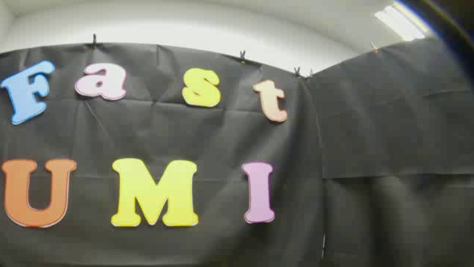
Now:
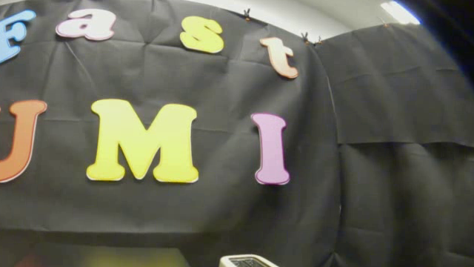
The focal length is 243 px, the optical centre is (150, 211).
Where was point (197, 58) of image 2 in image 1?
[197, 113]
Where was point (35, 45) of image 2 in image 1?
[59, 102]
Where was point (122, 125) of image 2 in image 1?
[138, 182]
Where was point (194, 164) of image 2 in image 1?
[194, 210]
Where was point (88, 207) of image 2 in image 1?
[114, 246]
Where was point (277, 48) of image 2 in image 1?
[269, 92]
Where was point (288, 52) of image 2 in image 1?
[279, 94]
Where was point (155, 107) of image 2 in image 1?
[163, 163]
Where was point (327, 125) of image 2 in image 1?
[313, 163]
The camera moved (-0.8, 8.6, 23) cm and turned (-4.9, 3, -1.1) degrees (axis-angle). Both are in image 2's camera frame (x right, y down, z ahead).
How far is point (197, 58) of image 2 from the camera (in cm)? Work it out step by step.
In image 1: (197, 113)
Lens distortion: too large to triangulate
Estimated depth ≈ 75.9 cm
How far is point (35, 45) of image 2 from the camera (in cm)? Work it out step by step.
In image 1: (59, 102)
Lens distortion: too large to triangulate
Estimated depth ≈ 63.2 cm
